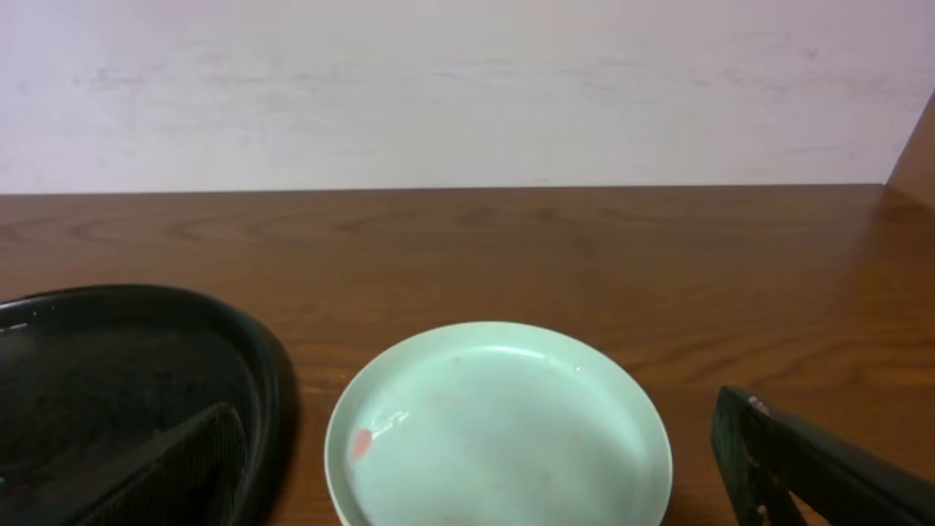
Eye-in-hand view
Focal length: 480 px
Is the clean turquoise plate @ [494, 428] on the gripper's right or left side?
right
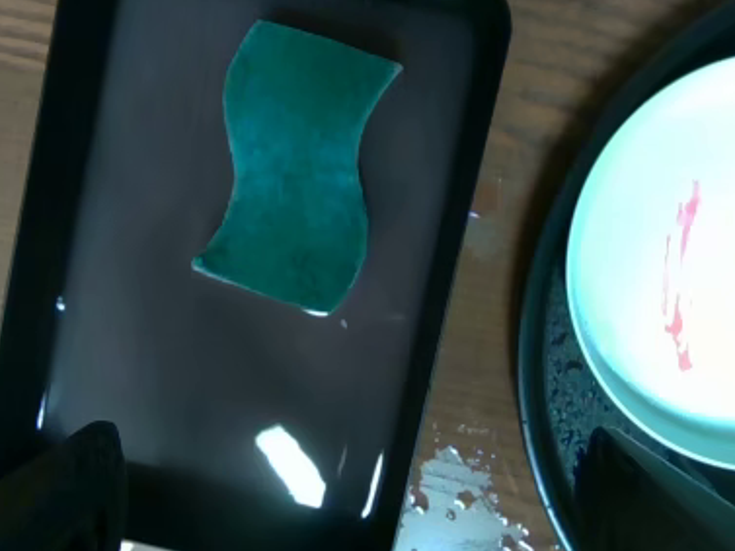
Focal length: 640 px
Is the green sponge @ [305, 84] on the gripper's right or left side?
left
